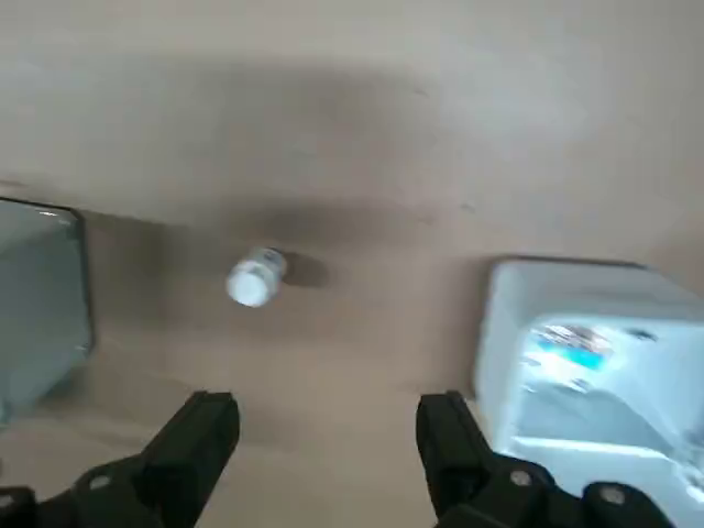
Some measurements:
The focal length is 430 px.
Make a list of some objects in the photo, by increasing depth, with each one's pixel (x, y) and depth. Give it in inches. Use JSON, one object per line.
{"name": "small white bottle", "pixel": [255, 279], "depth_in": 13.4}
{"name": "white plastic bin", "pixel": [587, 373], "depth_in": 15.5}

